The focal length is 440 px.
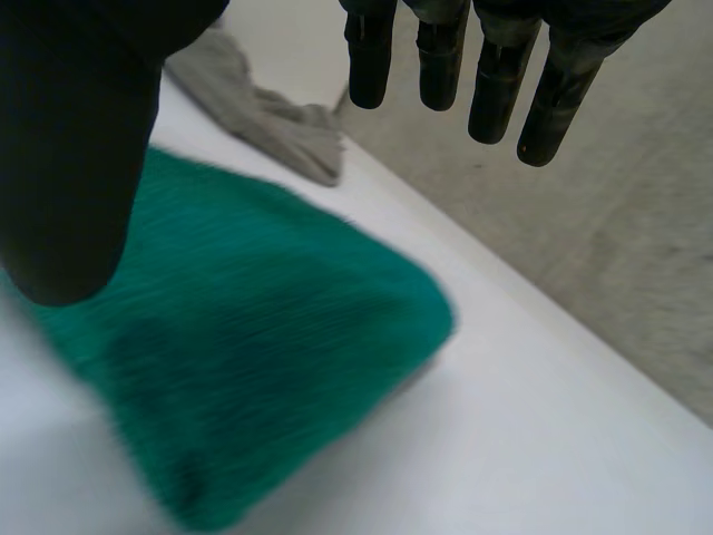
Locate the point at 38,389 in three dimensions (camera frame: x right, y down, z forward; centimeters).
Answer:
(-11.2, 4.5, 15.4)

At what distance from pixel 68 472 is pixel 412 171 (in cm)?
77.0

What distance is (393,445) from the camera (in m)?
0.210

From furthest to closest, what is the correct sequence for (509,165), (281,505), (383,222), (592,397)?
1. (509,165)
2. (383,222)
3. (592,397)
4. (281,505)

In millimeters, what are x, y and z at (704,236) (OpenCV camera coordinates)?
(450, -35, 556)

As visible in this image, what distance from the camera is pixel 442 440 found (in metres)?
0.233

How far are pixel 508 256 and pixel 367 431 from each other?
0.573 meters

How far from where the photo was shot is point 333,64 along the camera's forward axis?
0.876 m

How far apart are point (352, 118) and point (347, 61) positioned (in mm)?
112

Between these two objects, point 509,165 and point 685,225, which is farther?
point 509,165

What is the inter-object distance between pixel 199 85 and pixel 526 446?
497mm

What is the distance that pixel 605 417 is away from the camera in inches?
14.80

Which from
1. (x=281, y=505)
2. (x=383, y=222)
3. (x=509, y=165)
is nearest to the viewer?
(x=281, y=505)

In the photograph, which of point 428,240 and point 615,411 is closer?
point 615,411

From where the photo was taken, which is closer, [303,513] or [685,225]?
[303,513]

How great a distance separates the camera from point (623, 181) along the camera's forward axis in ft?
2.016

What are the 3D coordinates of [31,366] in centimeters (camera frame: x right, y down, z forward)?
(-11.8, 3.8, 16.0)

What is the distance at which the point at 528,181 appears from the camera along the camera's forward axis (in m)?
0.700

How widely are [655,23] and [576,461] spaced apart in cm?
61.4

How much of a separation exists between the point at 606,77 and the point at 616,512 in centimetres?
59.7

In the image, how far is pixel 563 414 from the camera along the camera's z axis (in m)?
0.336

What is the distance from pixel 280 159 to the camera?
0.490 m

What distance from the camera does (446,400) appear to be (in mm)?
267
